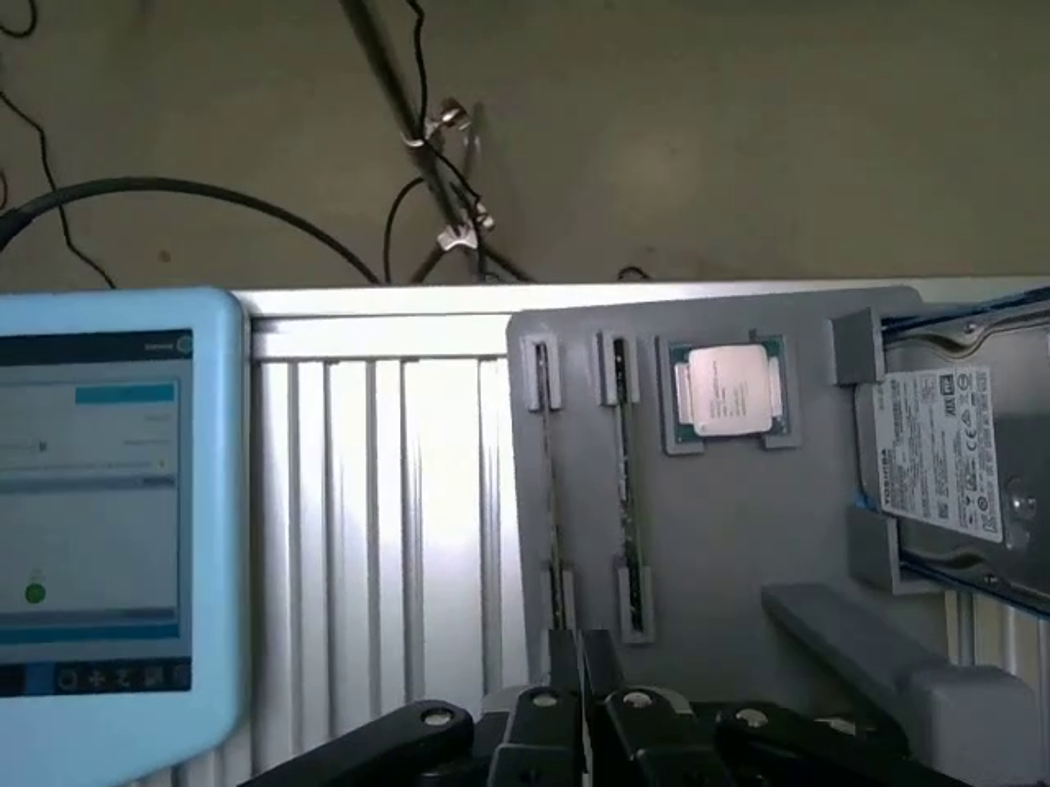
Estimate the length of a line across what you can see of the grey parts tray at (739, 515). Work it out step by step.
Actual size ≈ 16.3 cm
Edges: (521, 522), (853, 499)
Size in the image = √((853 - 521)² + (522 - 499)²) = 333 px
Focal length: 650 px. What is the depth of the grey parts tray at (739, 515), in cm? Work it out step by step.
Distance from the camera = focal length · actual size / size in the image = 650 · 16.3 / 333 = 31.8 cm
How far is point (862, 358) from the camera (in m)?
0.29
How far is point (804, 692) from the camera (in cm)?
31.1
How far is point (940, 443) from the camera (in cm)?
24.7
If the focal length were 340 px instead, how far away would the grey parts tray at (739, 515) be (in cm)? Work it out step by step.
Distance from the camera = focal length · actual size / size in the image = 340 · 16.3 / 333 = 16.6 cm
